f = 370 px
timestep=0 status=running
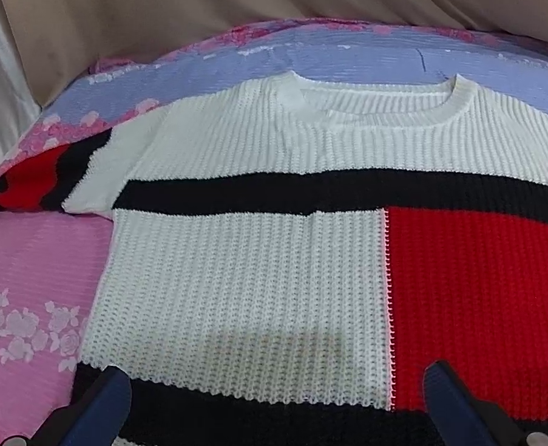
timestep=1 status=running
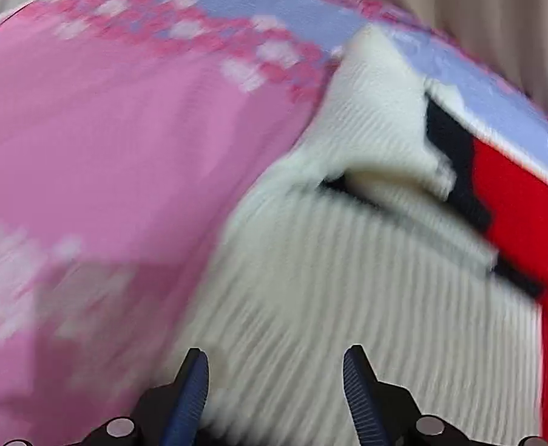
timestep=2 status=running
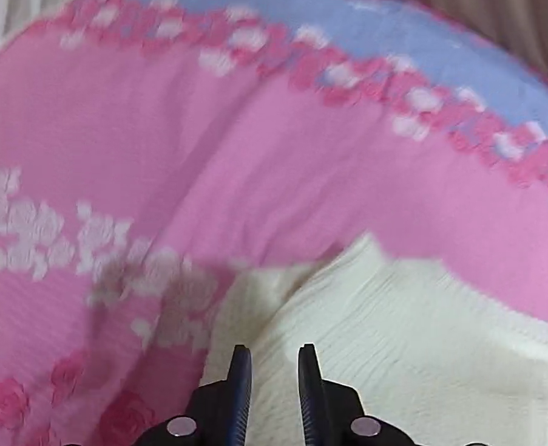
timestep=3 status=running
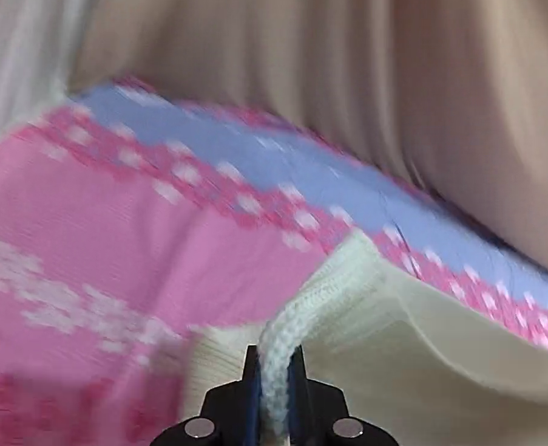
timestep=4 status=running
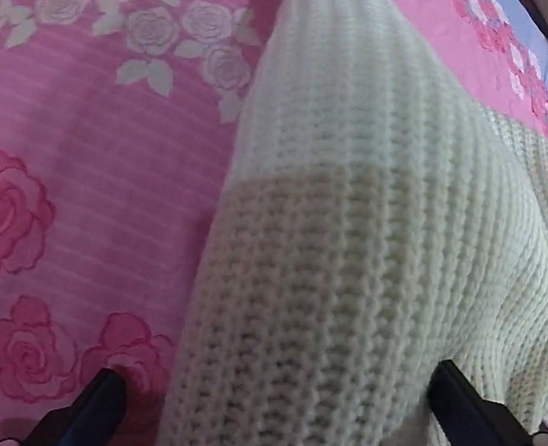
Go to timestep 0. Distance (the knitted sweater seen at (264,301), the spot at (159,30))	580mm
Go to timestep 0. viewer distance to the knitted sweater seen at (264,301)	277mm
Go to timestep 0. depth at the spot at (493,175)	321mm
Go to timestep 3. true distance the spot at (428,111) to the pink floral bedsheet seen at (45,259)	697mm
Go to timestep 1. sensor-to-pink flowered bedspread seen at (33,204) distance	181mm
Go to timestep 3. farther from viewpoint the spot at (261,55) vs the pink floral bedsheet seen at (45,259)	the spot at (261,55)
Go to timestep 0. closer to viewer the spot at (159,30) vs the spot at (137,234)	the spot at (137,234)
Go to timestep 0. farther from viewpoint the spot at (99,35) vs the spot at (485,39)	the spot at (99,35)
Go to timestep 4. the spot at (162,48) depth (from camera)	118mm
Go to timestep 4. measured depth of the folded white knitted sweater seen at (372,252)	78mm
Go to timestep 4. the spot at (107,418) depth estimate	88mm
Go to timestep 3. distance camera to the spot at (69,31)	527mm
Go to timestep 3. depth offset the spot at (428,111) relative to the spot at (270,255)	200mm
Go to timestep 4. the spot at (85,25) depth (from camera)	104mm
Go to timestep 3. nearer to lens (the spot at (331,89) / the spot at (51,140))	the spot at (51,140)
